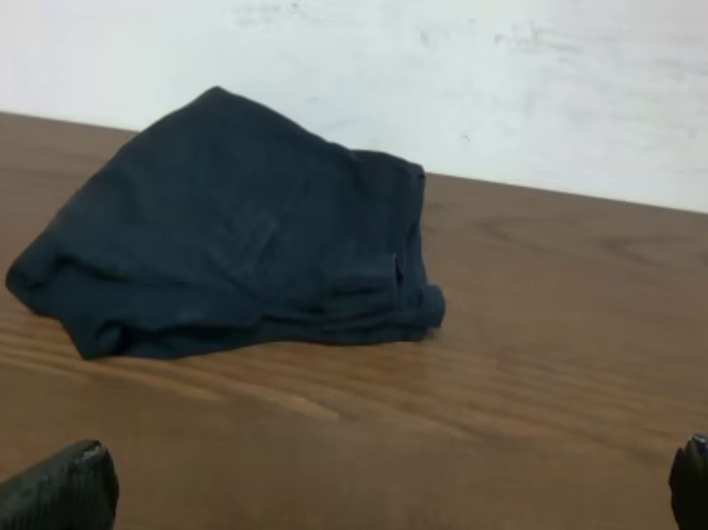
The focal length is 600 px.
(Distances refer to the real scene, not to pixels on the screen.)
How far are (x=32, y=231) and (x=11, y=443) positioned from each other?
8.33 inches

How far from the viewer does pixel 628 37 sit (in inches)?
20.48

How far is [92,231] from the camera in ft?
1.217

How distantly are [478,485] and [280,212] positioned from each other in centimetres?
24.3

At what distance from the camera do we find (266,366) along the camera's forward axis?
354 mm

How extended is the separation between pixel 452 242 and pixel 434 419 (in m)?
0.202

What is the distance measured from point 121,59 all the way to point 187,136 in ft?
0.626

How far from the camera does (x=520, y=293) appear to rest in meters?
0.439

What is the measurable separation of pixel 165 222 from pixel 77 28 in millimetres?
321

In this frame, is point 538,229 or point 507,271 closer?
point 507,271

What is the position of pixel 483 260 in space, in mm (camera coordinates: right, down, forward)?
(106, -4, 476)

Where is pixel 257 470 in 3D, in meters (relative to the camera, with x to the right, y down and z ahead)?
(-0.046, 0.100, 0.292)

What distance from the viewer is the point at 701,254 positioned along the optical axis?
0.515 metres

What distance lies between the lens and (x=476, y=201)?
0.565m

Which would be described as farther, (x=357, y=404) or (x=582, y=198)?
(x=582, y=198)

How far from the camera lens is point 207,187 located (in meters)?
0.443

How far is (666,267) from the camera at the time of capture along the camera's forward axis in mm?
490

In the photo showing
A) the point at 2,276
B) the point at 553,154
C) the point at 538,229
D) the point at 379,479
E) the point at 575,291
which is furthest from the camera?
the point at 553,154

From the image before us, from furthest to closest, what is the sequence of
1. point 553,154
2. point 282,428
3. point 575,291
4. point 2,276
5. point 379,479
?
point 553,154 > point 575,291 > point 2,276 > point 282,428 > point 379,479

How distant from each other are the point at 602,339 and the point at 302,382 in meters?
0.209

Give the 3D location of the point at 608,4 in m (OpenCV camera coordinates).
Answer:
(0.227, -0.232, 0.509)

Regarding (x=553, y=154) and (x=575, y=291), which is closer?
(x=575, y=291)

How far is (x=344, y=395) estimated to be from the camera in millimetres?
338
